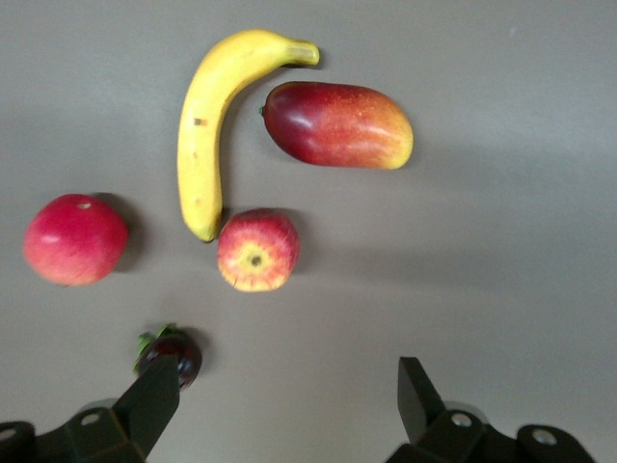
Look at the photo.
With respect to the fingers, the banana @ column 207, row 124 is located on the left.
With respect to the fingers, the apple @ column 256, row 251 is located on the left.
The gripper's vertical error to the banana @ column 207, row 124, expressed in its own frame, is 13.9 cm up.
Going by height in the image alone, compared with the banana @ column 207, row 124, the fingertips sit lower.
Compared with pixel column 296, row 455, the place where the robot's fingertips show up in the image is higher.
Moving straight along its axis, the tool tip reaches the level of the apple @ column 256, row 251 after 13.6 cm.
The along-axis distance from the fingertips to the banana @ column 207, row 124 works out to 14.7 cm.
